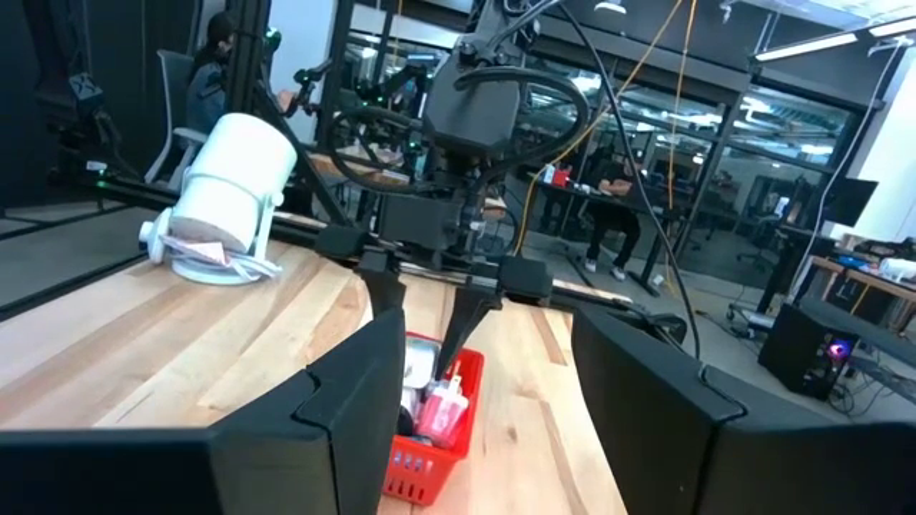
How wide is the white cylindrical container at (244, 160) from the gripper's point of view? 3 in
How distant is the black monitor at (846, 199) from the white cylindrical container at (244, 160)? 170 in
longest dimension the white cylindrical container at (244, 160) 6 in
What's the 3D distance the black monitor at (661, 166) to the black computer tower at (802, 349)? 79 in
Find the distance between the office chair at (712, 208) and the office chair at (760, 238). 21 in
